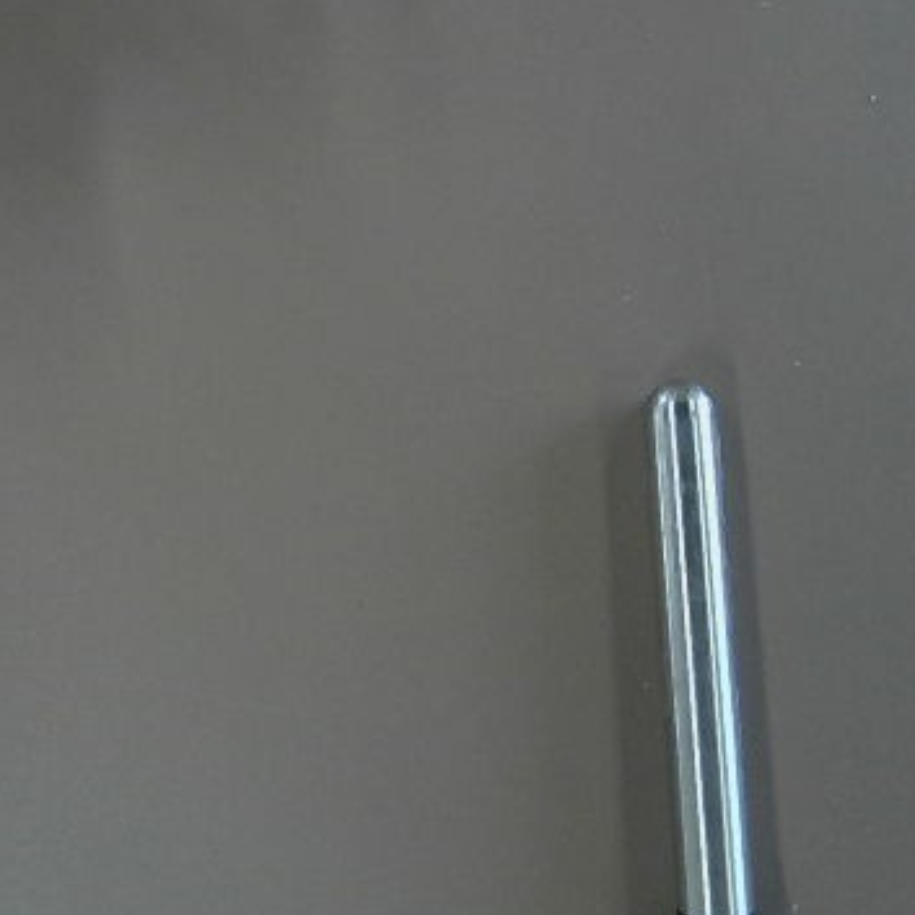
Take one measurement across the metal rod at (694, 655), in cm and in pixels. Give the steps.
True size ~ 2.0 cm
Edge pixels: (670, 657), (732, 653)
Size in the image = sqrt((732 - 670)**2 + (657 - 653)**2) = 62 px
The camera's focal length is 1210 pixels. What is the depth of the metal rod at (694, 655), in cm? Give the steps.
Depth = focal length * true size / size in the image = 1210 * 2.0 / 62 = 39.0 cm
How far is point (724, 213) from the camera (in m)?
0.419
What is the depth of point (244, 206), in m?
0.427
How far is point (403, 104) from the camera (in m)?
0.426
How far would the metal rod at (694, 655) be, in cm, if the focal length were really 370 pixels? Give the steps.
Depth = focal length * true size / size in the image = 370 * 2.0 / 62 = 11.9 cm
